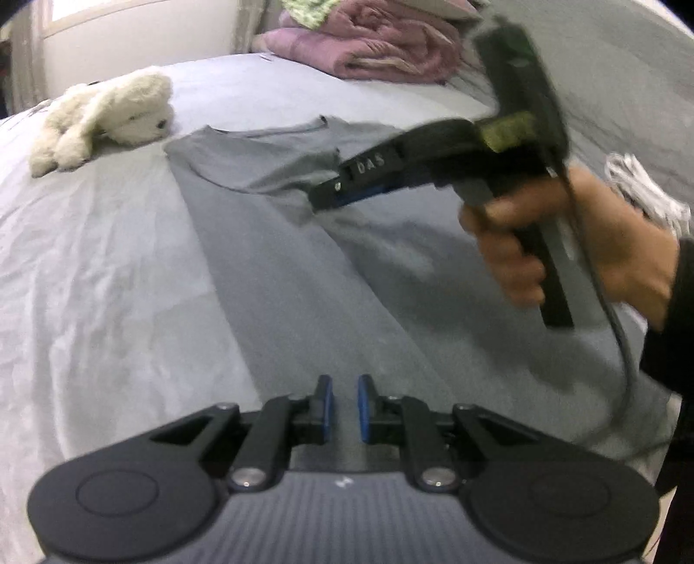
Q: Can you estimate how far the shirt at (304, 278) is from pixel (160, 146)? (Unit: millimeters) Leave out the unit.
A: 342
Q: I'd like to know the distance between pixel (459, 83) and pixel (561, 359). (Unit: millimeters) Leave out the unit.
A: 1113
Q: please estimate depth for pixel (160, 146)
(Unit: millimeters) Leave out the unit.
A: 373
Q: When you look at this photo, can you tell me which of the two, the shirt at (304, 278) or pixel (85, 391), is positioned farther away from the camera that took it?
A: shirt at (304, 278)
Q: In this picture, how far from the camera is pixel (371, 400)? (Unit: millimeters) Leave out the unit.
A: 117
Q: Say which is nearer to the lens: pixel (459, 83) or pixel (561, 359).
A: pixel (561, 359)
